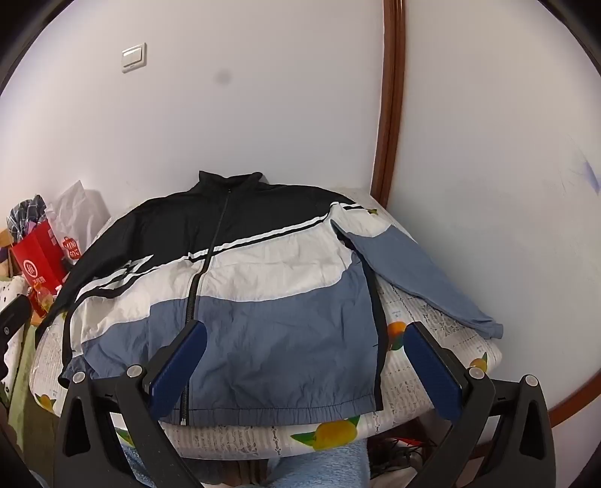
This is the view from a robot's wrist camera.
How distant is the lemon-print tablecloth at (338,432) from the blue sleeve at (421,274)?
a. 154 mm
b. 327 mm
b.
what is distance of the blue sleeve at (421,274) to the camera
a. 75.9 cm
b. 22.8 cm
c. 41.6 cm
c.
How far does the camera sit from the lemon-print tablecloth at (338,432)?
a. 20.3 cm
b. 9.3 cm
a.
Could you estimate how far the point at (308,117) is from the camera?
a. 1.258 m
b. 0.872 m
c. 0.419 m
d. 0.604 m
d.
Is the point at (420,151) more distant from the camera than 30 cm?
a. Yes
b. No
a.
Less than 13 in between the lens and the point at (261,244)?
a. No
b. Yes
a.
